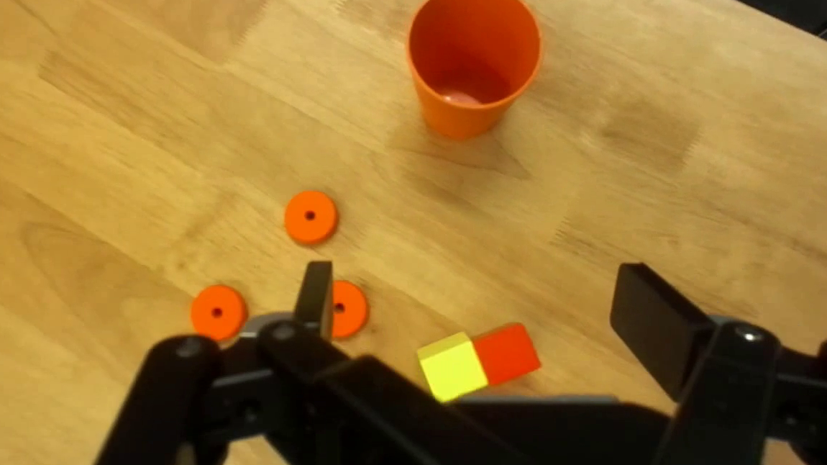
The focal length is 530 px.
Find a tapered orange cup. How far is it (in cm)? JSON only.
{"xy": [459, 120], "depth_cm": 31.6}
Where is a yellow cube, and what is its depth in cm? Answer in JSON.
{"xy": [452, 368], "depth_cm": 32.2}
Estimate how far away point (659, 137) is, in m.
0.36
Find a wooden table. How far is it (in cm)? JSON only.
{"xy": [127, 173], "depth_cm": 38.4}
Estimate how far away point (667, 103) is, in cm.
36.9
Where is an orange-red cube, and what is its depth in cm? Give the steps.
Position in the image: (507, 353)
Edges: (481, 363), (532, 343)
Apparent span = √((532 - 481)² + (363 - 343)²) = 55 px
Actual span ≈ 3.3 cm
Distance from the camera = focal length · actual span / apparent span = 530 · 3.3 / 55 = 31.8 cm
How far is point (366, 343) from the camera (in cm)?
35.3
